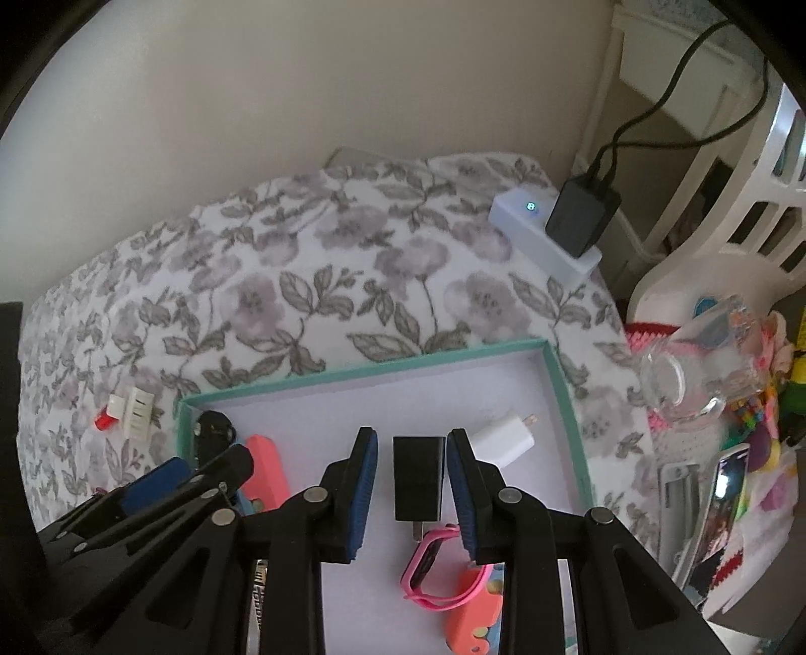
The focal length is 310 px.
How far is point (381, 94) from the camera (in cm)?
28.7
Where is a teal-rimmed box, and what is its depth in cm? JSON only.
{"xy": [559, 384], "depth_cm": 20.0}
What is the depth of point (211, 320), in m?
0.262
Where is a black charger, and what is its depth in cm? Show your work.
Pixel: (418, 479)
Edges: (394, 488), (442, 488)
Size in the image = 442 − 394 = 48 px
True size ≈ 2.7 cm
Distance from the camera = focal length × true size ÷ size in the image = 310 × 2.7 ÷ 48 = 17.4 cm
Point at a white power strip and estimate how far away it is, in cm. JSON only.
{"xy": [544, 237], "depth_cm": 24.8}
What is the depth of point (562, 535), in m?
0.063
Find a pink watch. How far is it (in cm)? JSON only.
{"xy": [423, 567], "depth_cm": 16.4}
